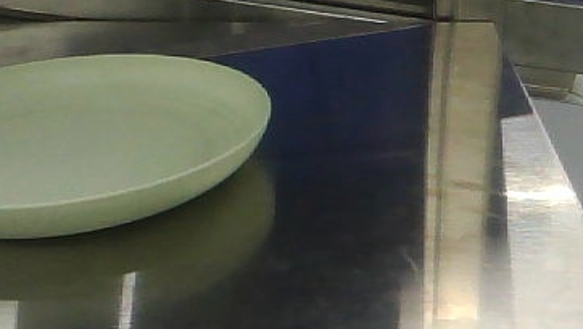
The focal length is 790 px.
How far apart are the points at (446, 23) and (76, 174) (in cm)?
42.0
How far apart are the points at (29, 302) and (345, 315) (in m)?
0.151
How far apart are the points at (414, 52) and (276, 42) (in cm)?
14.5
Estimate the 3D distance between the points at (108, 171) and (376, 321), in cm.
19.0
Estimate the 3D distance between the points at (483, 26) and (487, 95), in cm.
7.1
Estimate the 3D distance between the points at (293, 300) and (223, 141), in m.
0.167
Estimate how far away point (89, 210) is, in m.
0.348
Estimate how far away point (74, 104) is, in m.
0.529
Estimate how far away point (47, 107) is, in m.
0.527
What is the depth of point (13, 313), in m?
0.365
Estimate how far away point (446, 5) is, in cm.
73.4
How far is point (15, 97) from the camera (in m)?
0.523
